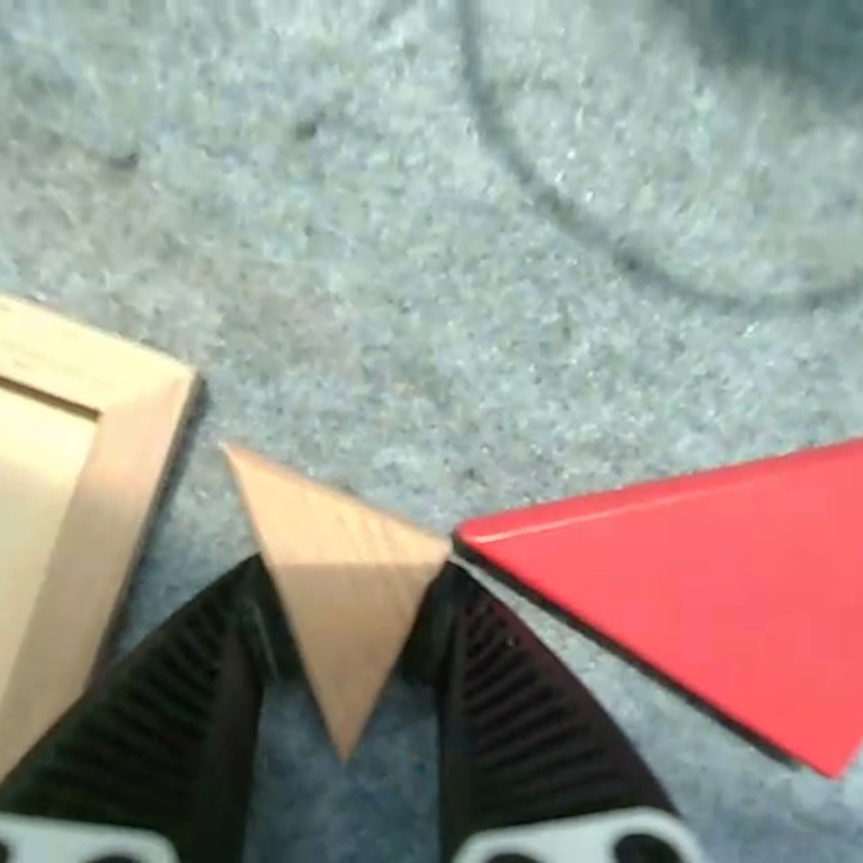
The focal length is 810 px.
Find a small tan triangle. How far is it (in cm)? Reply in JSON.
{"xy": [351, 567], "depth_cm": 11.2}
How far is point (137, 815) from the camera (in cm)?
7.7
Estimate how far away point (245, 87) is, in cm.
11.1
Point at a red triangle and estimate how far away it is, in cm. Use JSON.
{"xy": [774, 583], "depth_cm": 11.6}
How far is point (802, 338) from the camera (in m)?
0.12
